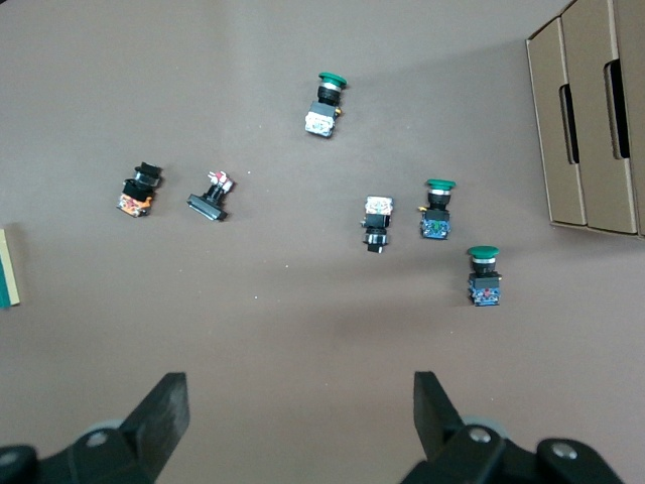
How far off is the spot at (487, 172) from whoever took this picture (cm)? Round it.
53
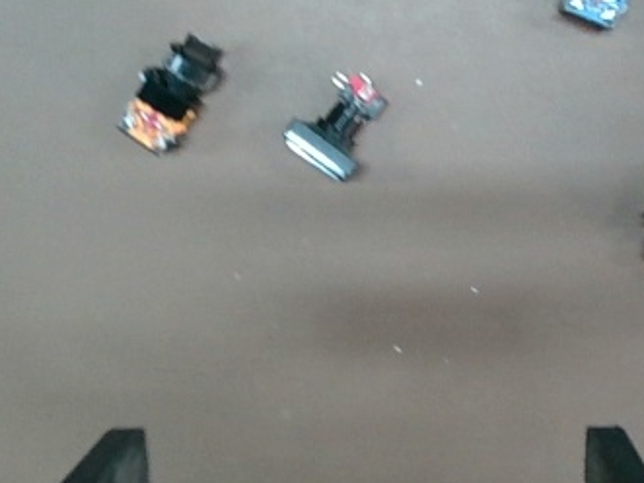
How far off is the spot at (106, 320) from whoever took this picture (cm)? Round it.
55
